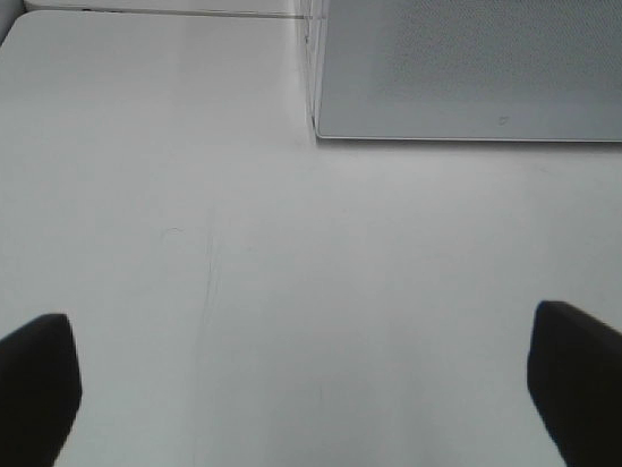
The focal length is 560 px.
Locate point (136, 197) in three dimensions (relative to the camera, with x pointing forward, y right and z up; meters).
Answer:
(0.489, -0.153, 0.031)

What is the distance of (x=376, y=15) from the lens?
0.430 metres

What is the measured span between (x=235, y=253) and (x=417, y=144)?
21.9cm

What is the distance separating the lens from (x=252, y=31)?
0.673 meters

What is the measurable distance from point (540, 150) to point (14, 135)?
0.510 metres

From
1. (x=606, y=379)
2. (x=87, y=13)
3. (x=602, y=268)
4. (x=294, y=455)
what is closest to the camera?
(x=606, y=379)

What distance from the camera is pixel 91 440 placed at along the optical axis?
0.356 m

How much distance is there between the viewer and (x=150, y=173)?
50.8 centimetres

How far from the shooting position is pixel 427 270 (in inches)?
17.82

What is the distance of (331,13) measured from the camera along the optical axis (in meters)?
0.429

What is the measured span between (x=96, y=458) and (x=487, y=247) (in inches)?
12.92

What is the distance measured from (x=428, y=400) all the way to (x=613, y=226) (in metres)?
0.246

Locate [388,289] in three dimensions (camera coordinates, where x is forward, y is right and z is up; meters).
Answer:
(0.439, 0.060, -0.044)

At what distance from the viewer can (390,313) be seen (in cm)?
42.5

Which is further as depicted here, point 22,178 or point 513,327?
point 22,178

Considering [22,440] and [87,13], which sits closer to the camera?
[22,440]

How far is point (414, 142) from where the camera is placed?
1.812 feet

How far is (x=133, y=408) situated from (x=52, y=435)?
0.277 metres

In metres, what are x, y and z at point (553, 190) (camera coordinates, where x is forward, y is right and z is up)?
(0.518, 0.223, 0.039)

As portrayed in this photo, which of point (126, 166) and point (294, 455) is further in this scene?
point (126, 166)

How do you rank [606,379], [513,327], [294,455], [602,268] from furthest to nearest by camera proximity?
[602,268] > [513,327] > [294,455] > [606,379]

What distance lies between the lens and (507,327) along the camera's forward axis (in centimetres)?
42.3

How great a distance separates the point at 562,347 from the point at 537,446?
29.8cm
